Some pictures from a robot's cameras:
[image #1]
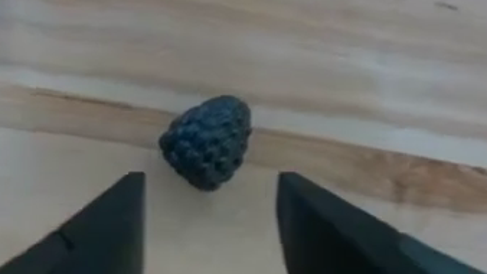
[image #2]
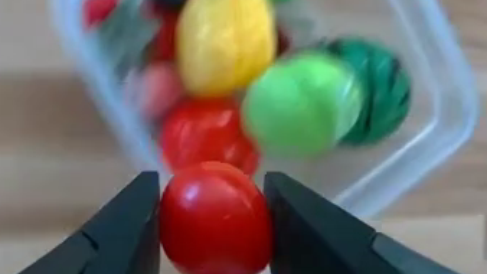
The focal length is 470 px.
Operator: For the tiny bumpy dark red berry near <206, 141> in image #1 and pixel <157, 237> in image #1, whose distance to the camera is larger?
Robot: Of the tiny bumpy dark red berry near <206, 141> in image #1 and pixel <157, 237> in image #1, the one farther from the camera is pixel <157, 237> in image #1.
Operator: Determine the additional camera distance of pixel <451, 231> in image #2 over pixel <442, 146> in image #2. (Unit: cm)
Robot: Seen from the camera, pixel <451, 231> in image #2 lies further off than pixel <442, 146> in image #2 by about 7.1 cm.
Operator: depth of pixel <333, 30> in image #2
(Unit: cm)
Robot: The camera sees pixel <333, 30> in image #2 at a depth of 31.2 cm.
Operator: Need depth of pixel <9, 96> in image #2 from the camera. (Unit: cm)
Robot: Pixel <9, 96> in image #2 sits 23.2 cm from the camera.
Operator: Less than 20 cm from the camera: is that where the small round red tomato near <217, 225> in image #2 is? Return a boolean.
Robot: true
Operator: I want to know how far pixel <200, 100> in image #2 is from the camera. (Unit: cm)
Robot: The distance from the camera to pixel <200, 100> in image #2 is 23.0 cm.
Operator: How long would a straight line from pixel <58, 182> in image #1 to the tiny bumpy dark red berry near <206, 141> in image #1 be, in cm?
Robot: In the real scene, pixel <58, 182> in image #1 and the tiny bumpy dark red berry near <206, 141> in image #1 are separated by 5.2 cm, point to point.
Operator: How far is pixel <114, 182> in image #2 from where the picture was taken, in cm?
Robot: The camera is separated from pixel <114, 182> in image #2 by 25.5 cm.
